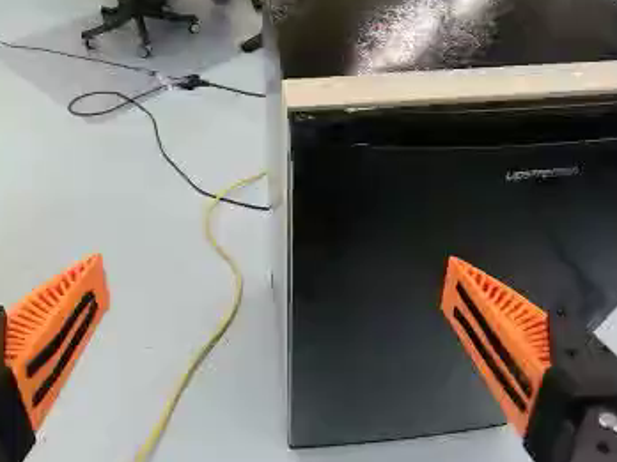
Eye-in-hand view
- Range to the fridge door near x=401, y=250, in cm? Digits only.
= 46.2
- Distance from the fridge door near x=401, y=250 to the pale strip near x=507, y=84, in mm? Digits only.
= 191
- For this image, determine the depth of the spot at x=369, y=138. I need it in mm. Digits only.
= 358
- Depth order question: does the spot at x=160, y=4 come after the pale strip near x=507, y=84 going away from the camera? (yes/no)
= yes
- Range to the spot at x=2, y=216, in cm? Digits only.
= 130.1
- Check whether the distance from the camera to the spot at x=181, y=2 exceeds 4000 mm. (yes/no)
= no
